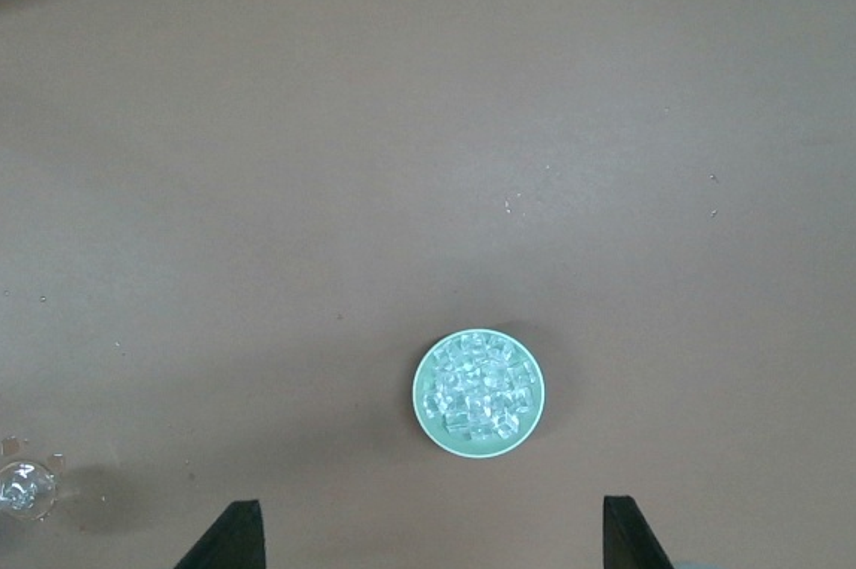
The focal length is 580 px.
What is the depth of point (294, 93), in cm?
61.0
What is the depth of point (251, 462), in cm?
64.7
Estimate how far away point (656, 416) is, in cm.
64.2
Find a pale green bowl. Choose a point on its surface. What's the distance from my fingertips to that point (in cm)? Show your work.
Where the fingertips would meet: at (433, 508), depth ≈ 16.4 cm
Pale green bowl: at (480, 393), depth ≈ 60.6 cm
Forward = object depth - fingertip depth = 60.6 - 16.4 = 44.2 cm
Right of the fingertips ≈ 2.1 cm
Down from the fingertips ≈ 4.0 cm
Straight-line distance = √(forward² + right² + down²) = √(44.2² + 2.1² + 4.0²) = 44.4 cm
